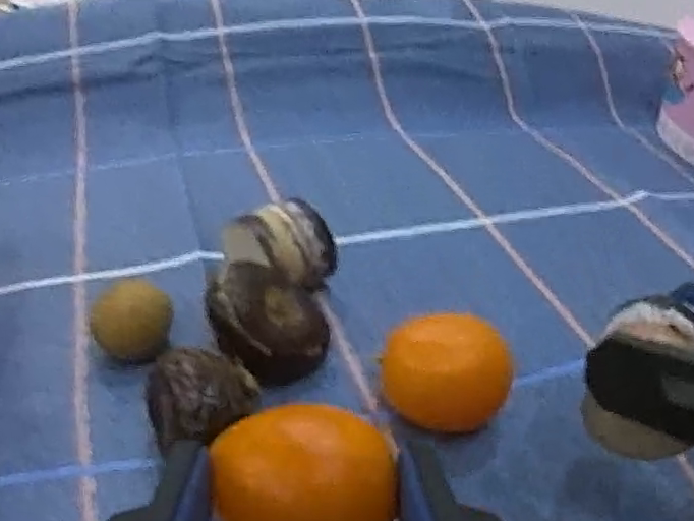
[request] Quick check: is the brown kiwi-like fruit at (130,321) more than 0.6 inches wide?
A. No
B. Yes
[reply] B
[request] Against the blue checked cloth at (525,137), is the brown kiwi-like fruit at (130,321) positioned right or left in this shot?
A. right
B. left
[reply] B
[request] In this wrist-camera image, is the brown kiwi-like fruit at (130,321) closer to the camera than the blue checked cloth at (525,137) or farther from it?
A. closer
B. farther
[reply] A
